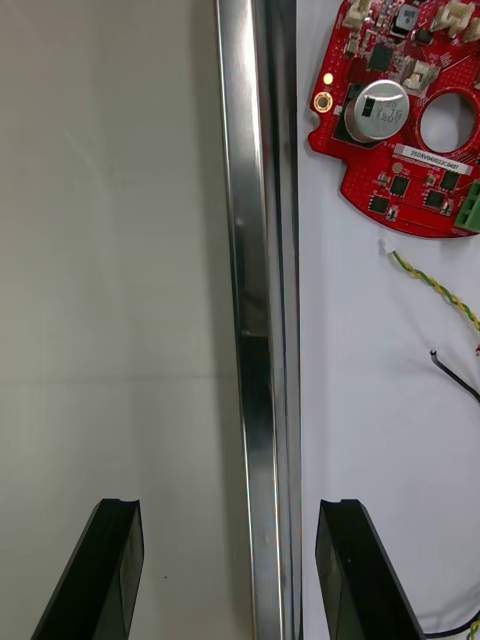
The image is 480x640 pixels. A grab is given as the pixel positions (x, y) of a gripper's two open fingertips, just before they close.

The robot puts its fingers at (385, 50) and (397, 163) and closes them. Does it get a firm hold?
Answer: Yes

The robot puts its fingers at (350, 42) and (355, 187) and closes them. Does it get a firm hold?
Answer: Yes

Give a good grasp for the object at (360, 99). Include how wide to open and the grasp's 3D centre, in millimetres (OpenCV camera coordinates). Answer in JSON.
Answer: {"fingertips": [[353, 51], [383, 172]], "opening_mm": 37, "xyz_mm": [44, -65, 125]}

